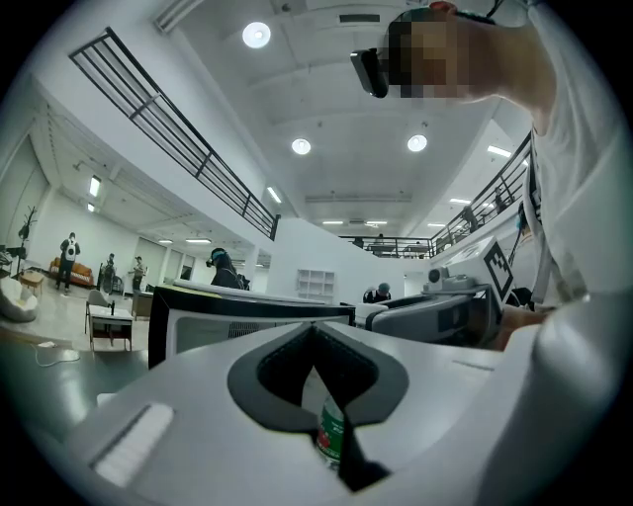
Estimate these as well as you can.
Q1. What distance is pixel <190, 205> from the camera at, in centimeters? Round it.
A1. 209 cm

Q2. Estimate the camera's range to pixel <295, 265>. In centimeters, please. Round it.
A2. 454 cm

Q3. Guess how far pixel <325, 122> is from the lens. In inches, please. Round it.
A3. 145 in

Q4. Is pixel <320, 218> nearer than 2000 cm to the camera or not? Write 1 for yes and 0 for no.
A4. 1

